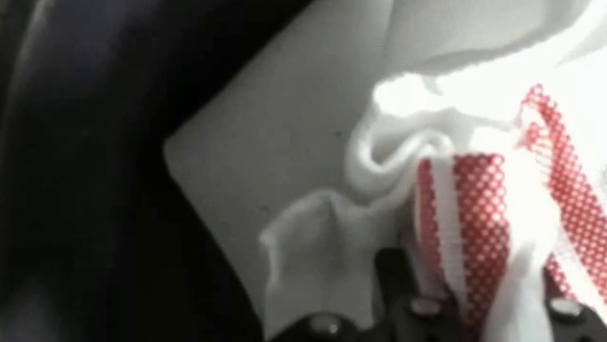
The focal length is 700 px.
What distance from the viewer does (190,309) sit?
19.1 centimetres

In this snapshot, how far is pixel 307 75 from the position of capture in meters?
0.169

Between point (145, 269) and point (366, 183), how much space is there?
6.6cm

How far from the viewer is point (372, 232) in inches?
6.27

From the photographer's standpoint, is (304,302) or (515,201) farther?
(304,302)

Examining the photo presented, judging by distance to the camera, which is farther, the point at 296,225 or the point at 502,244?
the point at 296,225

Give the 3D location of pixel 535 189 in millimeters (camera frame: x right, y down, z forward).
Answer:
(47, 4, 140)

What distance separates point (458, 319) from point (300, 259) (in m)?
0.051

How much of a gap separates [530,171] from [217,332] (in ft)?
0.323

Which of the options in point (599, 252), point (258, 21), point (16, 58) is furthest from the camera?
point (258, 21)

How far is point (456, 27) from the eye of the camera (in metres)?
0.158

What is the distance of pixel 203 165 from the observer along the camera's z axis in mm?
176

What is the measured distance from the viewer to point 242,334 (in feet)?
0.640

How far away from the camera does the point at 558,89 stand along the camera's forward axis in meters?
0.156

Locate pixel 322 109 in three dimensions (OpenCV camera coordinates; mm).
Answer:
(4, -14, 168)

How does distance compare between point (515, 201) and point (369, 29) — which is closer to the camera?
point (515, 201)

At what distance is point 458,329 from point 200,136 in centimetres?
8.4

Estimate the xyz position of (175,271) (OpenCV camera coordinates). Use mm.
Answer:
(-34, 27, 188)

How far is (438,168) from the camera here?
13.9cm

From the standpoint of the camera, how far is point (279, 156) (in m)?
0.170

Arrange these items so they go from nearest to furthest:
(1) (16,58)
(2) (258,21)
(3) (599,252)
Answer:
(1) (16,58) < (3) (599,252) < (2) (258,21)

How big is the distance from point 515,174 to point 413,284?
3.0cm

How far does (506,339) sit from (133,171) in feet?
0.329
